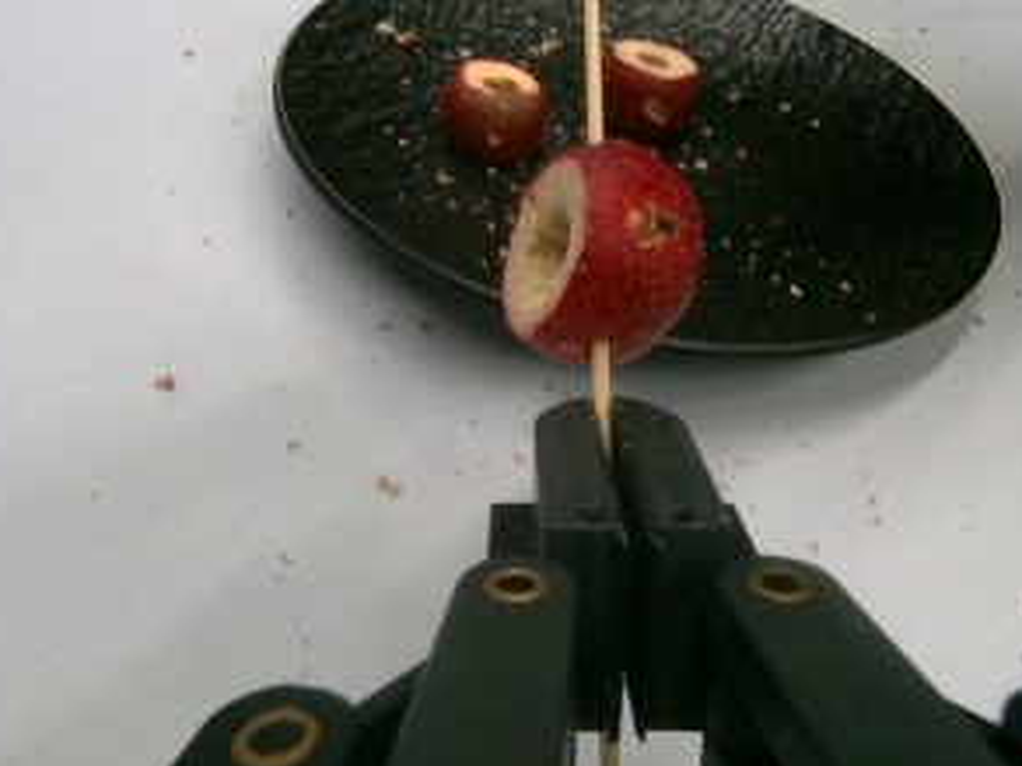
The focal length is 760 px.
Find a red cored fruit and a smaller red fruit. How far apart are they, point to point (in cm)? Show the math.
Red cored fruit: pixel (603, 239), depth ≈ 8.3 cm
Smaller red fruit: pixel (652, 75), depth ≈ 22.0 cm
Offset in the image plane ≈ 8.5 cm
Depth offset = 22.0 − 8.3 = 13.7 cm
Total distance = √(offset in the image plane² + depth offset²) = √(8.5² + 13.7²) = 16.1 cm
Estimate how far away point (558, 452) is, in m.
0.090
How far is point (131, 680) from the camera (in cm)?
12.4
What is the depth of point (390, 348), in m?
0.178
